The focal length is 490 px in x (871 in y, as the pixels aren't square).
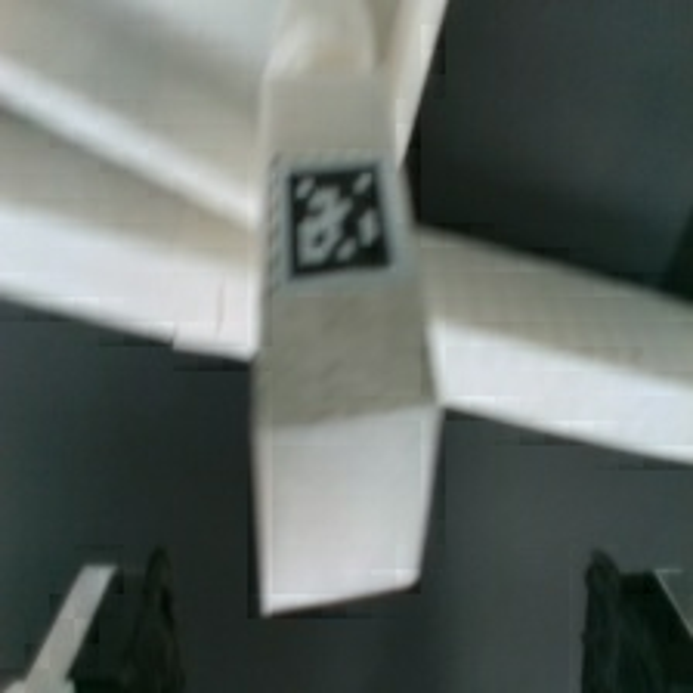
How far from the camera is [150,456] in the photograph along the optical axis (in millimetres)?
239

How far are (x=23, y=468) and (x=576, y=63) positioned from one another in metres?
0.27

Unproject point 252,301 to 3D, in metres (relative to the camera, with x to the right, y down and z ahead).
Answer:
(-0.033, -0.007, 0.164)

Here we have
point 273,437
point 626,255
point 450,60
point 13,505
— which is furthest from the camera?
point 13,505

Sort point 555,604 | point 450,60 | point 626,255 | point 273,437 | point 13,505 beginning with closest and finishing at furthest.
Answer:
point 273,437 < point 450,60 < point 626,255 < point 13,505 < point 555,604

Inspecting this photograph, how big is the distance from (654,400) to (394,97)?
0.12 m

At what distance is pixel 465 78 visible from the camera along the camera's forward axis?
0.540ft

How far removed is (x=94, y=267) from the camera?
0.521 ft

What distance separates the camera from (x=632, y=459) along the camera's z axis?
236 millimetres

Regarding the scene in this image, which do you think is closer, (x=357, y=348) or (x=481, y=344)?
(x=357, y=348)

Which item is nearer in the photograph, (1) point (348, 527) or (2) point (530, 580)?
(1) point (348, 527)

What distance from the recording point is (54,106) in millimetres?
139

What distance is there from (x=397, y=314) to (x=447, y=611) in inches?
8.84

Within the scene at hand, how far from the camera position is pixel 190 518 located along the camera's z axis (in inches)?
10.09

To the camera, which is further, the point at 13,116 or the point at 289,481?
the point at 13,116

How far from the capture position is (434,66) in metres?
0.16

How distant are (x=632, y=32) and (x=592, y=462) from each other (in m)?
0.12

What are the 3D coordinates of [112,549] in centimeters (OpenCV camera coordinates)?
(-13.0, 6.4, 26.7)

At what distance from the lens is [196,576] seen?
276 millimetres

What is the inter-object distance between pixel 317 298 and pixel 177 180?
7.7cm

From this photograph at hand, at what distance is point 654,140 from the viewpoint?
0.17 meters

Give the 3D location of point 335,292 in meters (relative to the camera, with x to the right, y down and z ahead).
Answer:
(-0.003, -0.005, 0.089)

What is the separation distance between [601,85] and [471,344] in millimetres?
65
